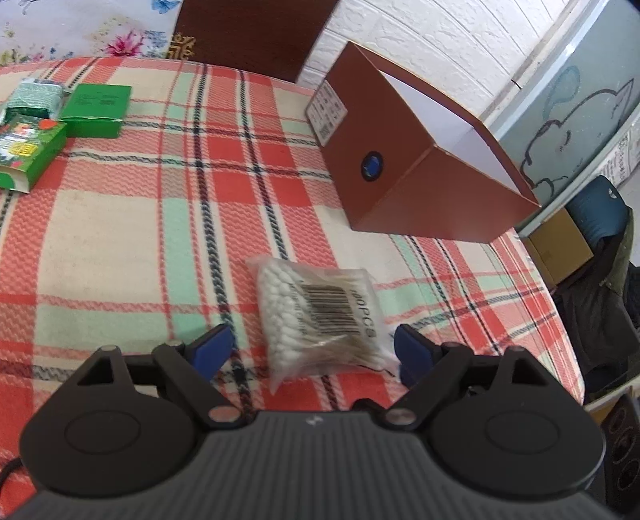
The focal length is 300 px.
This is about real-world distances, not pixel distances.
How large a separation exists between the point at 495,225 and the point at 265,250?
295 mm

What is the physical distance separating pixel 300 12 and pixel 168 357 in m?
0.431

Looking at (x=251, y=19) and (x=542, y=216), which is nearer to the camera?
(x=251, y=19)

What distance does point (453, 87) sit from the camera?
505 millimetres

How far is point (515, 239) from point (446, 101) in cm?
28.2

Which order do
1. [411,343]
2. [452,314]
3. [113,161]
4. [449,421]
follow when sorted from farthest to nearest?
[452,314] > [113,161] > [411,343] > [449,421]

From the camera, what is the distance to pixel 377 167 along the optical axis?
0.222 metres

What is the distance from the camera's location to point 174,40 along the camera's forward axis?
0.934 feet

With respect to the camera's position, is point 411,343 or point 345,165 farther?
point 345,165

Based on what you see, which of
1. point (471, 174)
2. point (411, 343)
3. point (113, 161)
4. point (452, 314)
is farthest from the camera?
point (452, 314)

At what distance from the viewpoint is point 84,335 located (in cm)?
11.1

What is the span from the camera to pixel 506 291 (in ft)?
1.099

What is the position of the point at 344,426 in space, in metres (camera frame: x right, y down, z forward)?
(0.007, 0.037, 0.059)

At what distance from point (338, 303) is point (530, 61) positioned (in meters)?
0.750

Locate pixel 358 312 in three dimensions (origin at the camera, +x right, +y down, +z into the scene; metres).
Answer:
(0.026, 0.030, 0.163)

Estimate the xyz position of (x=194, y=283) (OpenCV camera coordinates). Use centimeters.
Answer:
(-6.6, 1.4, 15.9)

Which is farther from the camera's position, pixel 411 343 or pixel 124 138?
pixel 124 138

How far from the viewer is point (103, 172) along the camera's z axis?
16.8 centimetres

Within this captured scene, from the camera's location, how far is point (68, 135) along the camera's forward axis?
16.3cm

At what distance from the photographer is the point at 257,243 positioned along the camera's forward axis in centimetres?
19.7

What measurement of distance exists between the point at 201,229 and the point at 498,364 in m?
0.176

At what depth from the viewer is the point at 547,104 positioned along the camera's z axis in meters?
0.552

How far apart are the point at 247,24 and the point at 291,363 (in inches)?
15.96
